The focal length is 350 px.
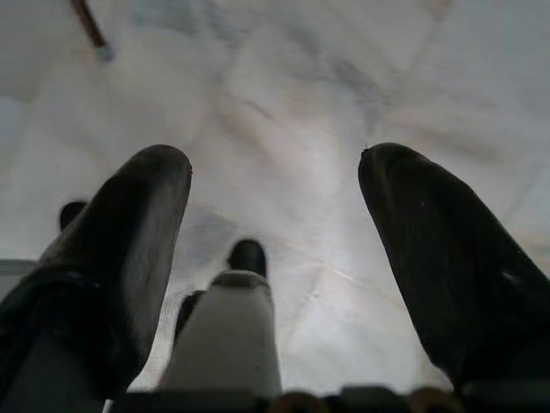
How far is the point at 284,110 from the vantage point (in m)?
0.62

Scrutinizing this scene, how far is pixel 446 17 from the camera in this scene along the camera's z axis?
2.139 feet

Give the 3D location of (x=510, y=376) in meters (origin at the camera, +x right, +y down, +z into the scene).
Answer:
(0.045, 0.033, 0.065)

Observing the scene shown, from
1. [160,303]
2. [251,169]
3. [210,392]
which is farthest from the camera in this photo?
[251,169]

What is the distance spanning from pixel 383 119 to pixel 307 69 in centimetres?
16.6

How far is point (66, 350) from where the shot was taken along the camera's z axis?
62mm

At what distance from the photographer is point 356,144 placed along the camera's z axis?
630 mm

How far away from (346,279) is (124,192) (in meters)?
0.61

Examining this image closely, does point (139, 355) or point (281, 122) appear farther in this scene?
point (281, 122)

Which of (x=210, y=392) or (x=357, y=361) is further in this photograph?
(x=357, y=361)

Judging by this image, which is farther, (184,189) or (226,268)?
(226,268)

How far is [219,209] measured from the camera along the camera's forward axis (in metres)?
0.62

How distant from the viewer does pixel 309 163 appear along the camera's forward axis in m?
0.63

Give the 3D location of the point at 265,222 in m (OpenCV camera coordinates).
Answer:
(-0.015, 0.039, 0.627)

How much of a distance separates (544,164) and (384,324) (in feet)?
1.44

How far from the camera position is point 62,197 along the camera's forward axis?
607 mm

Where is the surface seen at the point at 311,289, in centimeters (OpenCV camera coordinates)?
(6.9, 16.3, 63.6)

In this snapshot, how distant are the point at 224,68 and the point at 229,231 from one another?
0.29 m

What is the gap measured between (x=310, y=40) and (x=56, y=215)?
54.9 cm

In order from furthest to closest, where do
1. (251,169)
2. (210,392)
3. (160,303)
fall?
(251,169)
(160,303)
(210,392)

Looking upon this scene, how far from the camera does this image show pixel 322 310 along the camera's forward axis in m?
0.64

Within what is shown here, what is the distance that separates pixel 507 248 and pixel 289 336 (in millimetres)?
626

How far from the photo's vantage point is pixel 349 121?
2.064 ft
